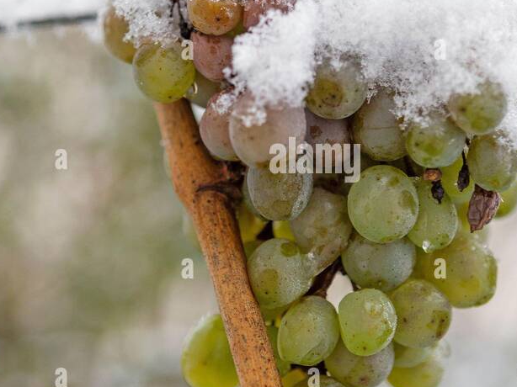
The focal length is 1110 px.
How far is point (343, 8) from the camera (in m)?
0.188
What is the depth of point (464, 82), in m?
0.186
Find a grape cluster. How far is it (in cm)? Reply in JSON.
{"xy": [352, 237], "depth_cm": 20.9}
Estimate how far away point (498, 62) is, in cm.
18.8
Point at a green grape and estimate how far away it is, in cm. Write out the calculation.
Location: (322, 228)
Edge pixels: (318, 271), (324, 188)
Size in the image = sqrt((324 - 318)^2 + (271 - 188)^2) = 83 px
Physical size: about 1.5 cm
Depth = focal length * physical size / size in the image = 1110 * 1.5 / 83 = 20.1 cm
